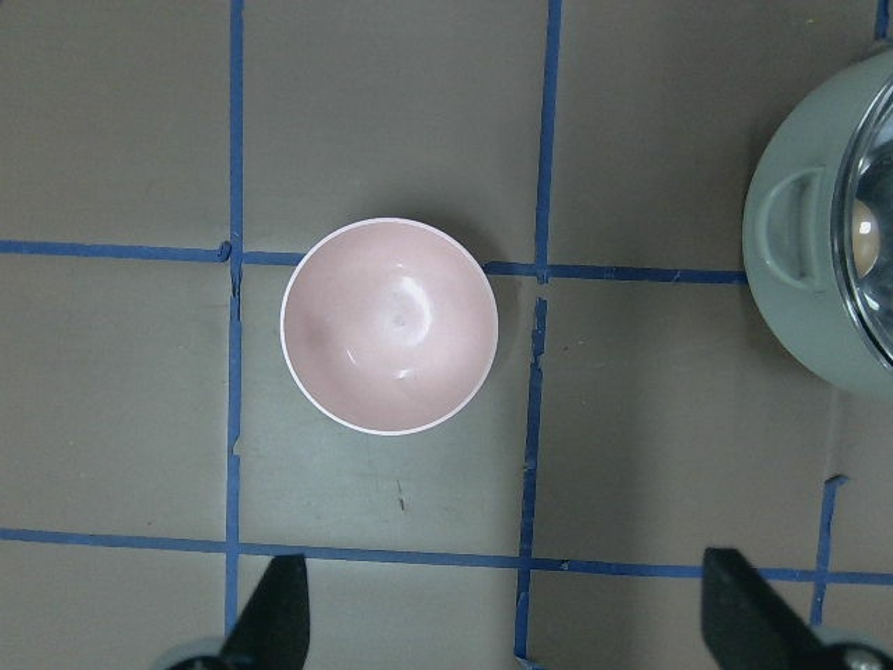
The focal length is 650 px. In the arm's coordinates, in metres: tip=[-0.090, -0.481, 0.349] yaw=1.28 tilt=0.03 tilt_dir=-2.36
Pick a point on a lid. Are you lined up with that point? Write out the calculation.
Lid: pixel (869, 236)
Going straight down, the gripper lands at: (479, 382)
Gap right in the image ≈ 0.260 m
Gap up in the image ≈ 0.098 m
Image right, in the arm's axes = (cos(yaw), sin(yaw)) = (cos(1.28), sin(1.28)) = (0.287, 0.958)
Image up, in the arm's axes = (-sin(yaw), cos(yaw)) = (-0.958, 0.287)
Move = gap right * image right + gap up * image up = 0.260 * (0.287, 0.958) + 0.098 * (-0.958, 0.287) = (-0.019, 0.277) m
Goal = tip + move = (-0.090, -0.481) + (-0.019, 0.277) = (-0.109, -0.204) m
Distance to move = sqrt((-0.019)^2 + 0.277^2) = 0.278 m
Lined up (within 0.02 m)? 0.278 >= 0.02, so no
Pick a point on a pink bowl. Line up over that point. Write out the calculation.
Pink bowl: pixel (388, 331)
Going straight down, the gripper lands at: (479, 382)
Gap right in the image ≈ -0.070 m
Gap up in the image ≈ 0.031 m
Image right, in the arm's axes = (cos(yaw), sin(yaw)) = (cos(1.28), sin(1.28)) = (0.287, 0.958)
Image up, in the arm's axes = (-sin(yaw), cos(yaw)) = (-0.958, 0.287)
Move = gap right * image right + gap up * image up = -0.070 * (0.287, 0.958) + 0.031 * (-0.958, 0.287) = (-0.050, -0.058) m
Goal = tip + move = (-0.090, -0.481) + (-0.050, -0.058) = (-0.140, -0.539) m
Distance to move = sqrt((-0.050)^2 + (-0.058)^2) = 0.077 m
Lined up already (within 0.02 m)? 0.077 >= 0.02, so no
